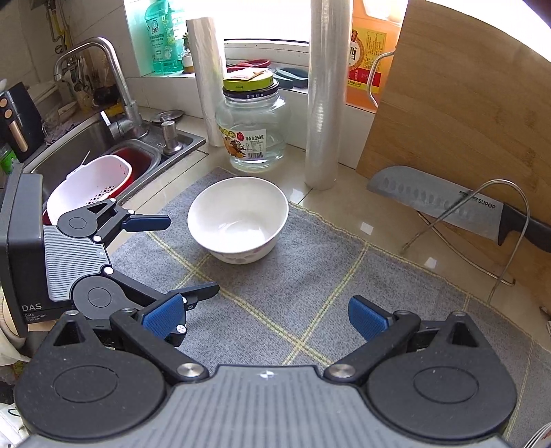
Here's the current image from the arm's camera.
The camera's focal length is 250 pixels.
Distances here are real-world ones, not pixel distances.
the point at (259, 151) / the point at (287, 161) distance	67mm
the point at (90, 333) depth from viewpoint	64mm
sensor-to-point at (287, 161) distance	423mm
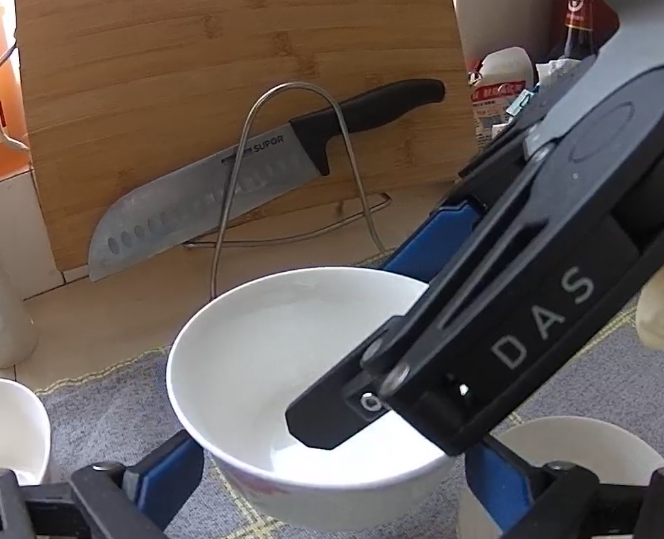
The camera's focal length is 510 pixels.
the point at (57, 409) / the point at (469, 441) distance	278mm
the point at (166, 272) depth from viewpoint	408mm
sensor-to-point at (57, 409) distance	274mm
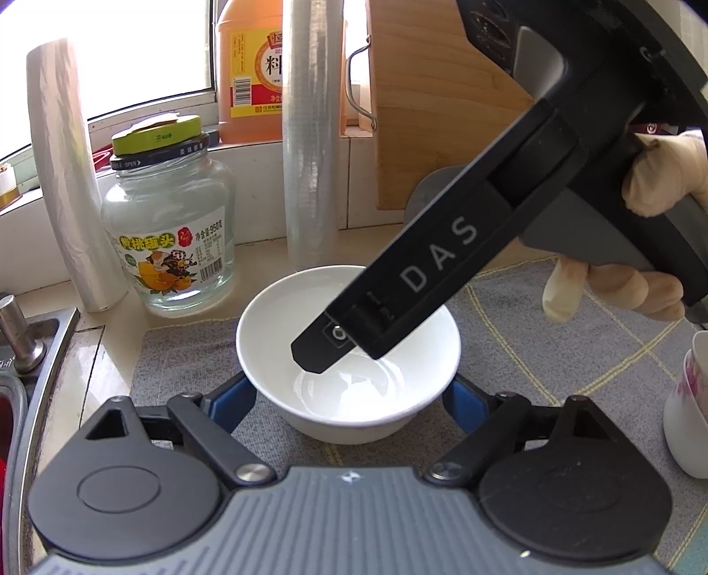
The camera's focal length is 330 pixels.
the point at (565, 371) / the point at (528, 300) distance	84mm
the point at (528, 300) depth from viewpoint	274mm
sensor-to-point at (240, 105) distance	275mm
